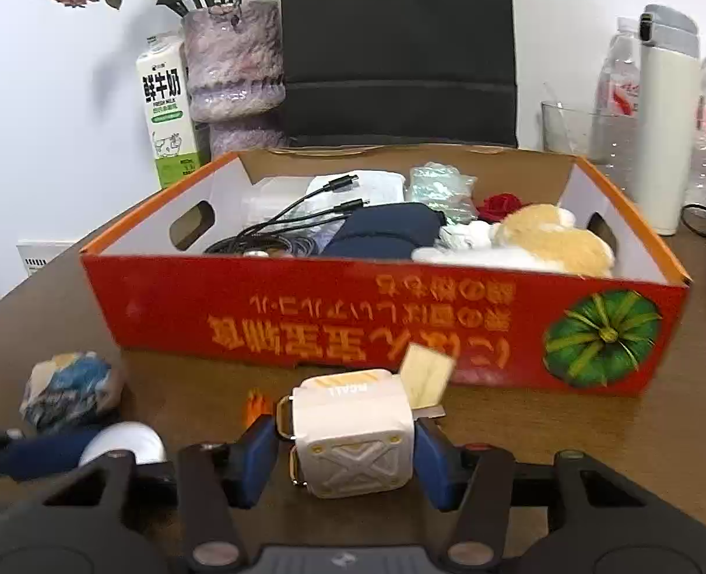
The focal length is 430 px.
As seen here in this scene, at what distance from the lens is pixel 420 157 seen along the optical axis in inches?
14.39

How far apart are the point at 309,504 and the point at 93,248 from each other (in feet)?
0.631

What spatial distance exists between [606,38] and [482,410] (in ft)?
1.560

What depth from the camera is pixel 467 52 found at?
1.215 ft

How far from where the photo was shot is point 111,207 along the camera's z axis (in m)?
0.780

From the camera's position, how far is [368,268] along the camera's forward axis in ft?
0.590

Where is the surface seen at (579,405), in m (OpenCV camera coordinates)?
(0.113, 0.057, 0.189)

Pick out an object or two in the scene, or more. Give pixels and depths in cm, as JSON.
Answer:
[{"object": "paper tag", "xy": [427, 373], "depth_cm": 18.3}, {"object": "cream cube case", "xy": [354, 443], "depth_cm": 14.2}, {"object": "red box", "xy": [345, 311], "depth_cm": 19.6}]

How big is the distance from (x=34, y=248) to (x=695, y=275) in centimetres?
132.9

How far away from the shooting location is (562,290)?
0.165 metres

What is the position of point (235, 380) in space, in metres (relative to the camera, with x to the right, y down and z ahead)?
(-0.063, 0.050, 0.224)

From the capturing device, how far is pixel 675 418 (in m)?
0.171

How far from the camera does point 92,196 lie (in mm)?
782

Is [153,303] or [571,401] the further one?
[153,303]

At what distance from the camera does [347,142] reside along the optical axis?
1.514 feet

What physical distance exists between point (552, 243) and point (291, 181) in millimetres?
241

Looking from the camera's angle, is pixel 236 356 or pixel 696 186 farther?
pixel 696 186

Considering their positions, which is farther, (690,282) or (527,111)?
(527,111)
